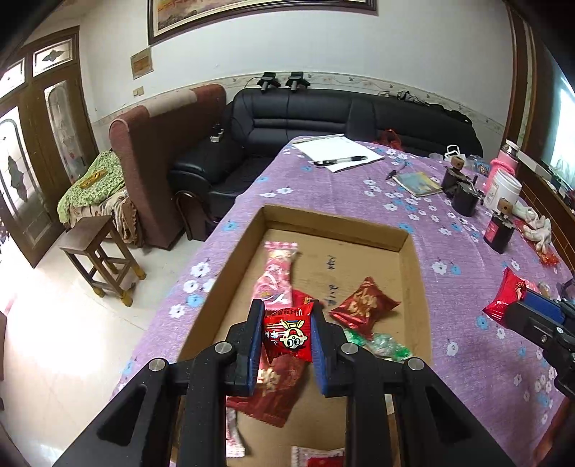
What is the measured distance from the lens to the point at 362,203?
0.363 metres

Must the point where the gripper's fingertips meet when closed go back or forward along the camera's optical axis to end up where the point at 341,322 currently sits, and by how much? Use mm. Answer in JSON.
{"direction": "forward", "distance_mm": 71}

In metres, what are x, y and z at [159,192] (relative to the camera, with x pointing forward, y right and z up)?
(1.101, -0.718, 0.319)

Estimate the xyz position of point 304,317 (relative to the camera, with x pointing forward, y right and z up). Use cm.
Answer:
(10.7, 1.0, -3.5)

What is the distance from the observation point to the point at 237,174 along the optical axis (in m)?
1.208

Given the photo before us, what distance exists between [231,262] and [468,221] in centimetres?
44.7

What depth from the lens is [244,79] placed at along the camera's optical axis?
132.1 centimetres

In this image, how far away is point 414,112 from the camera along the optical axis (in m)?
1.054

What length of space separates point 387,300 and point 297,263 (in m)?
0.115

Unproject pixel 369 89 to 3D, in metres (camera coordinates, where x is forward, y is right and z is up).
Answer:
(1.184, 0.609, 1.122)

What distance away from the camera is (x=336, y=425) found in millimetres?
137

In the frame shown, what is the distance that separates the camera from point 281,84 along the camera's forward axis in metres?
1.289

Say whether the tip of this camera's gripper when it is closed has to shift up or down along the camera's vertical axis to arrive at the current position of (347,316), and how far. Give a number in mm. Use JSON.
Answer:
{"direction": "down", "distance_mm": 32}

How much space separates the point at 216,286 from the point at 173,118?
48.90 inches

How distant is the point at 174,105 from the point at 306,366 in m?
1.370

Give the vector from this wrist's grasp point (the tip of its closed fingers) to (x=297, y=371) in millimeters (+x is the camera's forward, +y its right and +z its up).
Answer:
(30, 11, -67)

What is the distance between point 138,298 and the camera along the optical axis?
3.559 feet

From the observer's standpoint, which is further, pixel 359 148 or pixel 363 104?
pixel 363 104

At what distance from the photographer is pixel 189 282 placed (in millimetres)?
241

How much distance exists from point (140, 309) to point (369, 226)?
1268 mm

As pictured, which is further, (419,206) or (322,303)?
(419,206)

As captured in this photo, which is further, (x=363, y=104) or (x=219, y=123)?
(x=219, y=123)

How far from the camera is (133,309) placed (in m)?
1.031

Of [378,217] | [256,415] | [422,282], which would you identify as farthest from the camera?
[378,217]

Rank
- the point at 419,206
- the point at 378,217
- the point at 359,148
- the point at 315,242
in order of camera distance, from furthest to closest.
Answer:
the point at 359,148
the point at 419,206
the point at 378,217
the point at 315,242

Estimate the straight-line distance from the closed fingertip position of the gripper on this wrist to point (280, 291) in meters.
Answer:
0.089

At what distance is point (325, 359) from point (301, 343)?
3.0 centimetres
